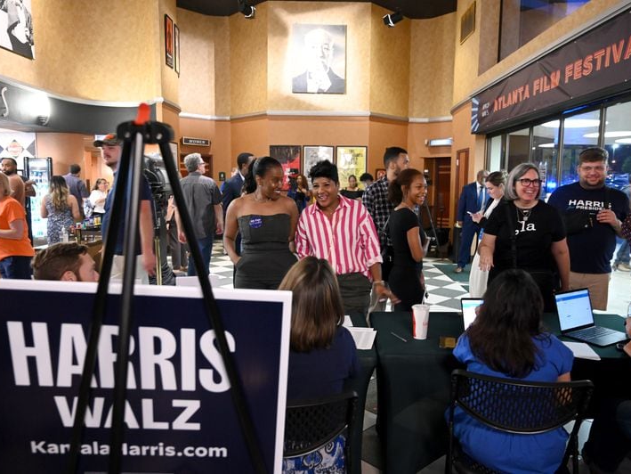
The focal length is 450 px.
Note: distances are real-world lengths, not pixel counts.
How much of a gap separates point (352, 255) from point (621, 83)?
2.90 m

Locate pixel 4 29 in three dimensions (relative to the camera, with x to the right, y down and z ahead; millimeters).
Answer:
(-4850, -3236, 7265)

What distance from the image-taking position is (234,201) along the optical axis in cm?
303

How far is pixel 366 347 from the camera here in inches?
78.8

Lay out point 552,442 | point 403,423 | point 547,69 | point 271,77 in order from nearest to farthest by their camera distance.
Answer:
1. point 552,442
2. point 403,423
3. point 547,69
4. point 271,77

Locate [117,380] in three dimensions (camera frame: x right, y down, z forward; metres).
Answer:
(-0.25, 0.18, 0.58)

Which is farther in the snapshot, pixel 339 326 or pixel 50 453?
pixel 339 326

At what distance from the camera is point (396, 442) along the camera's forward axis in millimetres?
1999

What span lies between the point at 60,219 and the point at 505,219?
4.61 metres

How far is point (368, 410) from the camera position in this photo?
2.89 m

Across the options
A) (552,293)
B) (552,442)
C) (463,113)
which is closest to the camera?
(552,442)

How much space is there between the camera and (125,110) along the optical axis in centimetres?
1000

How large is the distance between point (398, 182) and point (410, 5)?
9245 millimetres

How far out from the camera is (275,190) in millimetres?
2918

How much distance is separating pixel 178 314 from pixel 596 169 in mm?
3197

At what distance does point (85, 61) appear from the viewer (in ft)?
32.1

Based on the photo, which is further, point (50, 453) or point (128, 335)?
point (50, 453)

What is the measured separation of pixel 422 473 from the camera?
2.23m

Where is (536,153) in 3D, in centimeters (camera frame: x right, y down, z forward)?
(311, -117, 630)

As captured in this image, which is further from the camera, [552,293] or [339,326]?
[552,293]

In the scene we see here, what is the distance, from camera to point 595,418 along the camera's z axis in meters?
2.01

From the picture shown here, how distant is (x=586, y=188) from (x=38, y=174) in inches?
353

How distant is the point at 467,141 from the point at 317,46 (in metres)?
4.51
